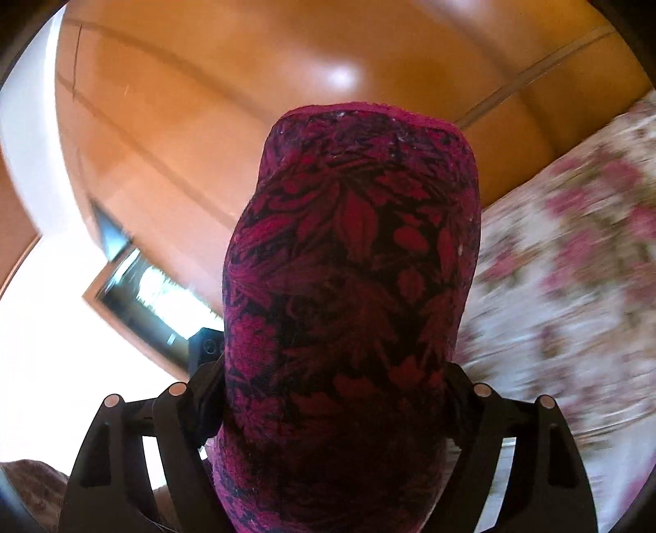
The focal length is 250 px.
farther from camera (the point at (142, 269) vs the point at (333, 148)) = point at (142, 269)
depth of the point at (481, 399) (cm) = 6.8
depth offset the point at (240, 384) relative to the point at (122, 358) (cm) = -172.3
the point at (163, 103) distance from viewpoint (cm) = 50.4
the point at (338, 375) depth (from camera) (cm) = 6.7
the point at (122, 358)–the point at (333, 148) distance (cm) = 277.1
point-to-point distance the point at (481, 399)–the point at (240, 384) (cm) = 8.1
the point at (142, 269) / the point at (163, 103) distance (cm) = 227.3
